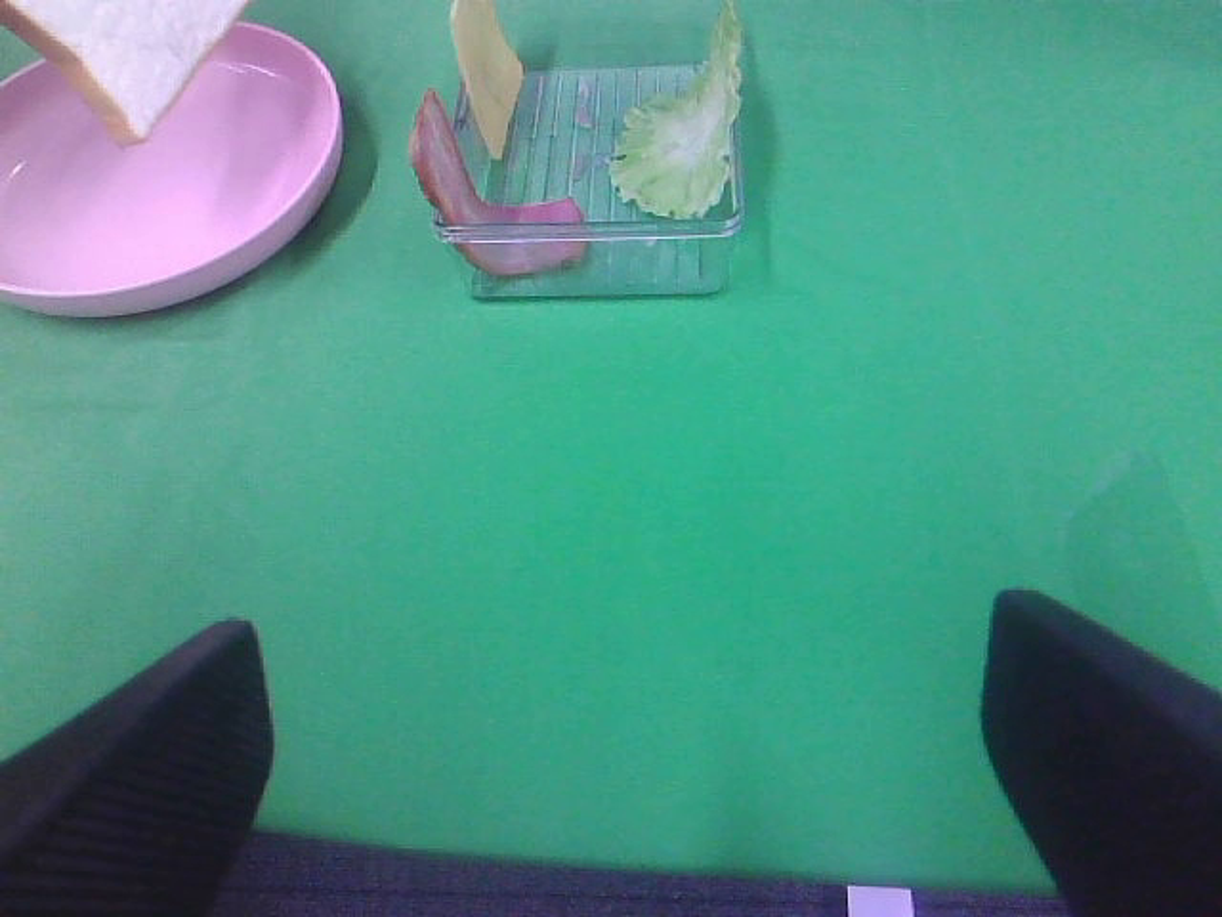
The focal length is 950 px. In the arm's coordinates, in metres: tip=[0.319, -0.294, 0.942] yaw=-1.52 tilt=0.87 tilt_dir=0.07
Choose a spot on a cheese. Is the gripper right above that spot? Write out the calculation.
Cheese: at (489, 65)
Spot straight below the gripper: (610, 846)
Offset right in the picture ≈ -0.058 m
Offset up in the picture ≈ 0.367 m
Picture right, in the arm's axes = (cos(yaw), sin(yaw)) = (cos(-1.52), sin(-1.52)) = (0.051, -0.999)
Picture up, in the arm's axes = (-sin(yaw), cos(yaw)) = (0.999, 0.051)
Move = offset right · picture right + offset up · picture up = -0.058 · (0.051, -0.999) + 0.367 · (0.999, 0.051) = (0.364, 0.077) m
Goal = tip + move = (0.319, -0.294) + (0.364, 0.077) = (0.683, -0.217) m
Length of the move = √(0.364² + 0.077²) = 0.372 m
Lined up (within 0.02 m)? 0.372 ≥ 0.02, so no
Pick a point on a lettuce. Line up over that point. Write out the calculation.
Lettuce: at (673, 148)
Spot straight below the gripper: (610, 846)
Offset right in the picture ≈ 0.036 m
Offset up in the picture ≈ 0.330 m
Picture right, in the arm's axes = (cos(yaw), sin(yaw)) = (cos(-1.52), sin(-1.52)) = (0.051, -0.999)
Picture up, in the arm's axes = (-sin(yaw), cos(yaw)) = (0.999, 0.051)
Move = offset right · picture right + offset up · picture up = 0.036 · (0.051, -0.999) + 0.330 · (0.999, 0.051) = (0.332, -0.019) m
Goal = tip + move = (0.319, -0.294) + (0.332, -0.019) = (0.651, -0.313) m
Length of the move = √(0.332² + (-0.019)²) = 0.333 m
Lined up before moving (within 0.02 m)? 0.333 ≥ 0.02, so no
